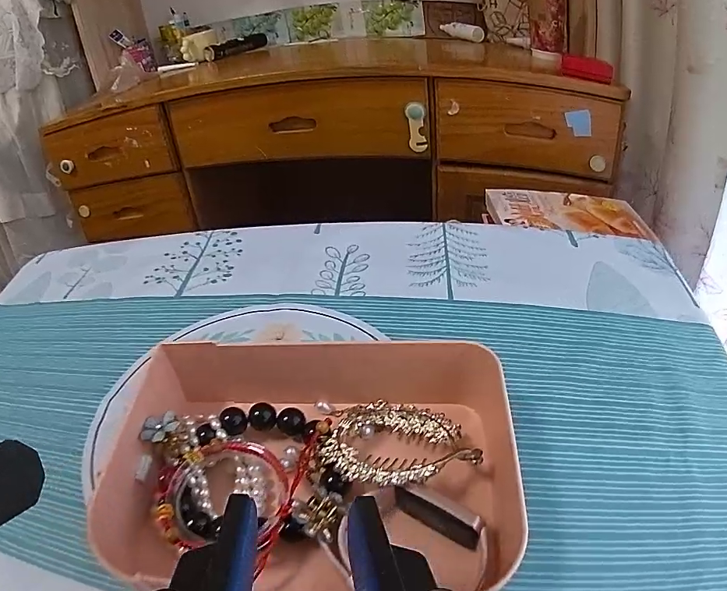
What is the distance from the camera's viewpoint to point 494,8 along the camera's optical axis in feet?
3.259

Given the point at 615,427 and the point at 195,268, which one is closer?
the point at 615,427

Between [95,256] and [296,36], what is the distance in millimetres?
1050

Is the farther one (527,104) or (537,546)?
(527,104)

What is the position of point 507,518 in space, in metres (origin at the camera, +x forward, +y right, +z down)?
(0.166, 0.059, 0.084)

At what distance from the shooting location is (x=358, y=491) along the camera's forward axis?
0.639 ft

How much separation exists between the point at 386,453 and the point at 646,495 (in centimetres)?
14.2

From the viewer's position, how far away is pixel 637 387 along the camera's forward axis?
0.258 metres

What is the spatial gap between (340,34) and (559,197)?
847 mm

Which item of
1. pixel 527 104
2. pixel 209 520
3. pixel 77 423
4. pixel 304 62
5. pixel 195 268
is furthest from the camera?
pixel 304 62

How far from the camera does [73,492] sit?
0.216m

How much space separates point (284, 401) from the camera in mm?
258

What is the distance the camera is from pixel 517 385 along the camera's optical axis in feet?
0.872

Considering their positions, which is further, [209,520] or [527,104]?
[527,104]

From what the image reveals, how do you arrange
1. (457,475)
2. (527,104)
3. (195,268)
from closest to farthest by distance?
(457,475) < (195,268) < (527,104)

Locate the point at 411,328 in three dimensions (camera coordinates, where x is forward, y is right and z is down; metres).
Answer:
(0.309, 0.031, 0.021)

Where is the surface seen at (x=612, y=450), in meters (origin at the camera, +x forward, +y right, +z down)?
(0.225, 0.138, 0.076)

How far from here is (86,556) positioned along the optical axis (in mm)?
185

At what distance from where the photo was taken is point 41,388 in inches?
11.28

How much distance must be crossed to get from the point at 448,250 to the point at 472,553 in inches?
9.80

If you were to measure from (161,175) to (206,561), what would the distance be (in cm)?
97.8

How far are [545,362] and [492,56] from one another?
30.95 inches

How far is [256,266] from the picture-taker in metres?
0.383
